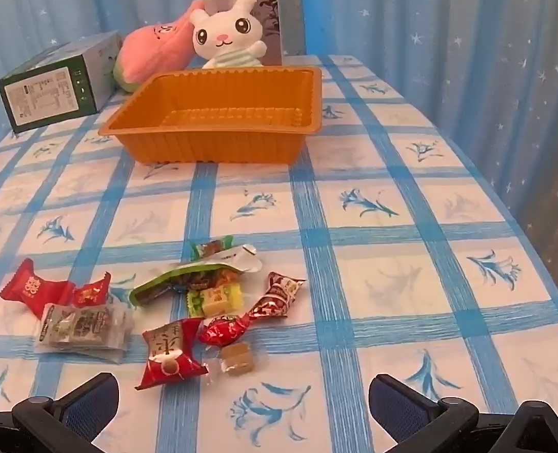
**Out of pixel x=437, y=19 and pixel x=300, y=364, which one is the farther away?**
Pixel x=437, y=19

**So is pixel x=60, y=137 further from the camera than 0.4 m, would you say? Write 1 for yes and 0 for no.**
1

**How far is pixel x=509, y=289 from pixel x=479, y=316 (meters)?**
Approx. 0.054 m

